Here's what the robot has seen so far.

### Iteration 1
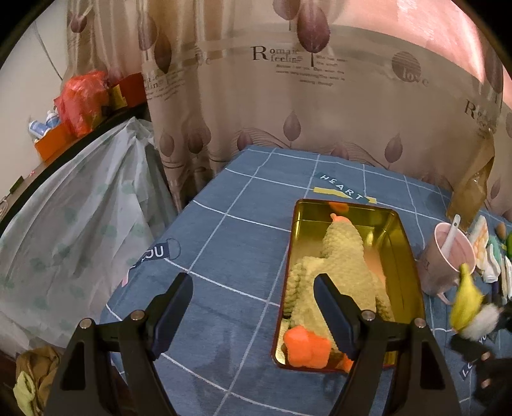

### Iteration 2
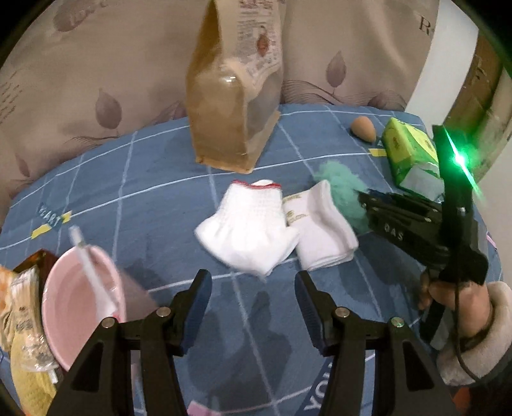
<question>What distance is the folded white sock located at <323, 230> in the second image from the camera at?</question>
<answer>6.6 inches from the camera.</answer>
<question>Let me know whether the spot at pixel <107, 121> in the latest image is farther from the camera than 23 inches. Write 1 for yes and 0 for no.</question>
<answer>0</answer>
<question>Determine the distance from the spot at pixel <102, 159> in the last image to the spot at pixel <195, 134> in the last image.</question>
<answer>approx 7.8 inches</answer>
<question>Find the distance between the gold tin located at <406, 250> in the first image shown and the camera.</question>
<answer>Around 8.2 inches.</answer>
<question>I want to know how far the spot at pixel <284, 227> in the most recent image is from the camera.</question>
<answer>Roughly 6.8 inches.</answer>
